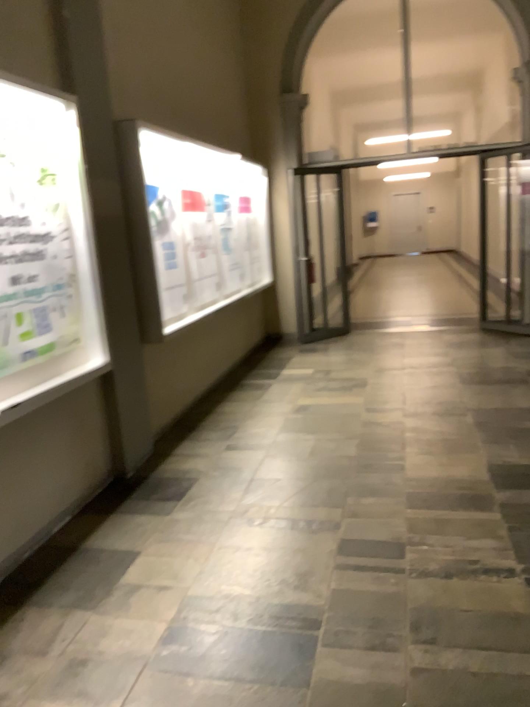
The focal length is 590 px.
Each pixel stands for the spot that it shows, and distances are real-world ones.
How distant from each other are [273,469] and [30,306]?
174cm

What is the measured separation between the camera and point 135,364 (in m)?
3.89

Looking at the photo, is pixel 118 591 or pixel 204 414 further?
pixel 204 414

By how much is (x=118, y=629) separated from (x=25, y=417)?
3.51 ft

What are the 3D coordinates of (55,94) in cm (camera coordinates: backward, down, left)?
(-305, -130, 107)

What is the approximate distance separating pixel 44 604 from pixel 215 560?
738 millimetres

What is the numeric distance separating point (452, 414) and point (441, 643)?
8.31 ft

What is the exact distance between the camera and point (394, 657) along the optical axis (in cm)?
202

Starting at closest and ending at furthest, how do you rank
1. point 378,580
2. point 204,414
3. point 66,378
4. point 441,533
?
point 378,580 < point 441,533 < point 66,378 < point 204,414

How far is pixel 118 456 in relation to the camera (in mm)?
3711

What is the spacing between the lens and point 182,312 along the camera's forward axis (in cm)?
495

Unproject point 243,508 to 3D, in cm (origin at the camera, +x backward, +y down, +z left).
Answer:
(-320, 88, 11)

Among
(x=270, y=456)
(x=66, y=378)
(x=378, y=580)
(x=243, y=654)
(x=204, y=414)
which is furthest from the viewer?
(x=204, y=414)

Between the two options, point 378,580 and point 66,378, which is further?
point 66,378

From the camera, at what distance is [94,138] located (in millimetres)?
3375

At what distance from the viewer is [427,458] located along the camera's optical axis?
12.0 feet

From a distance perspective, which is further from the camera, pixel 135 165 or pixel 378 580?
pixel 135 165

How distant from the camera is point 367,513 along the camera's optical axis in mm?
3029

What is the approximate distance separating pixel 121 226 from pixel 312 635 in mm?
2768

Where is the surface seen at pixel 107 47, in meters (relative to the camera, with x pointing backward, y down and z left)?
(-3.89, -1.97, 1.03)

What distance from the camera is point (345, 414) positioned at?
15.2ft

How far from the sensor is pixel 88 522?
10.4 ft

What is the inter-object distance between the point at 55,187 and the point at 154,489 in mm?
1797
